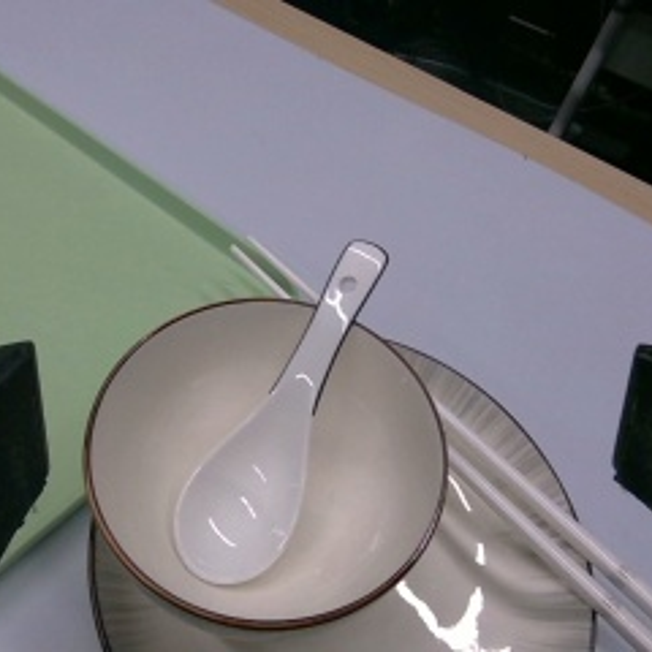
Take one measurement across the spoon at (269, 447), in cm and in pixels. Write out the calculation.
Physical size ≈ 13.5 cm
Opposite edges: (204, 579), (370, 246)
Apparent size = √((370 − 204)² + (579 − 246)²) = 372 px
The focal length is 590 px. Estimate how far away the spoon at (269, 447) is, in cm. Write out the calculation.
Depth = focal length × physical size ÷ apparent size = 590 × 13.5 ÷ 372 = 21.4 cm
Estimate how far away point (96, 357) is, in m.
0.279
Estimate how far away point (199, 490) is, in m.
0.216
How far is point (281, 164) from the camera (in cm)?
39.9
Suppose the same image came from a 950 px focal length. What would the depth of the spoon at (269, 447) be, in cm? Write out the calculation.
Depth = focal length × physical size ÷ apparent size = 950 × 13.5 ÷ 372 = 34.5 cm
